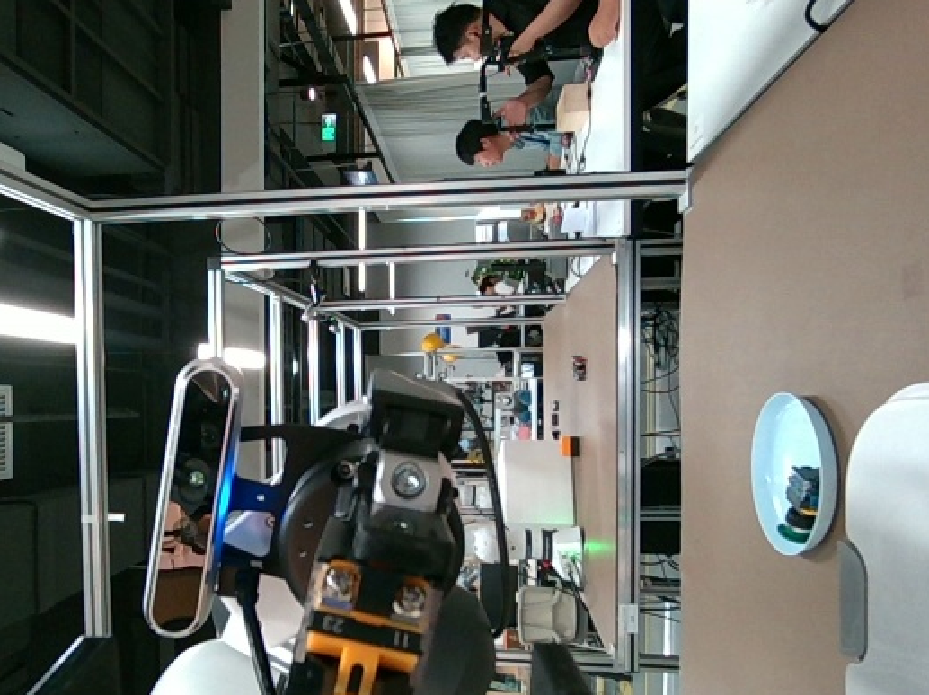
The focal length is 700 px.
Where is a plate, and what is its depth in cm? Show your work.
Position in the image: (793, 446)
Edge pixels: (795, 395), (795, 554)
Span in the image = 554 − 395 = 159 px
Real span ≈ 17.3 cm
Depth = focal length × real span / span in the image = 700 × 17.3 / 159 = 76.2 cm
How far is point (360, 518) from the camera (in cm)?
16.7
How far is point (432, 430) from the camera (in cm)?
19.0
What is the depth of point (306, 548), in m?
0.30
